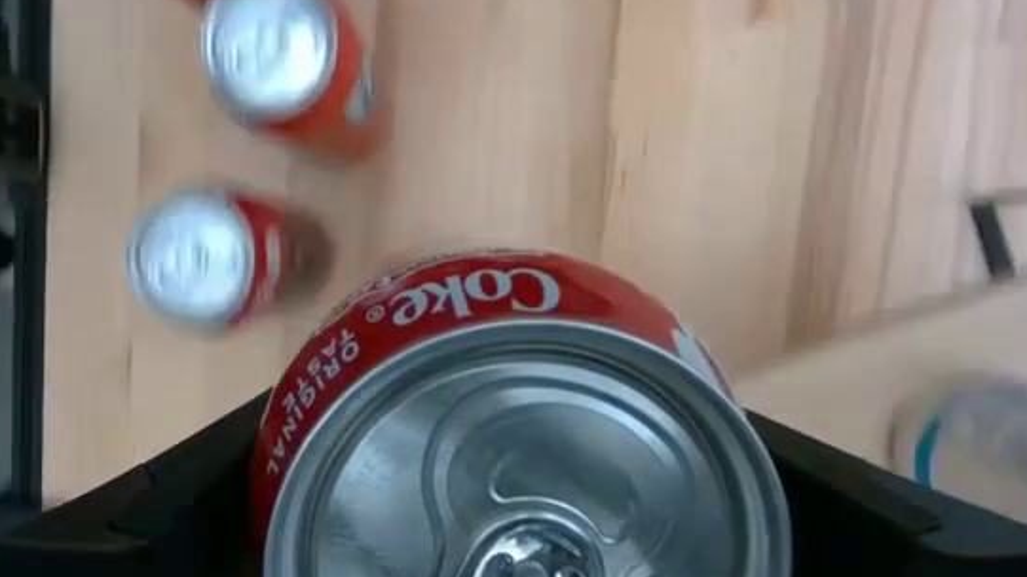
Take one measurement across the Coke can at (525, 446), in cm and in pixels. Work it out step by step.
True size ≈ 5.9 cm
Opposite edges: (257, 446), (762, 446)
Size in the image = 762 − 257 = 505 px
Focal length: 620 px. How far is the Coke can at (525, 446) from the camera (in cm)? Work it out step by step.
Distance from the camera = focal length × true size ÷ size in the image = 620 × 5.9 ÷ 505 = 7.2 cm
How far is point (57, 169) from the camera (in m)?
0.373
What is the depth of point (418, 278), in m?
0.077
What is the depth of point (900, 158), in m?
0.340
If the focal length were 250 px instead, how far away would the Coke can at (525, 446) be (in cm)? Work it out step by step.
Distance from the camera = focal length × true size ÷ size in the image = 250 × 5.9 ÷ 505 = 2.9 cm
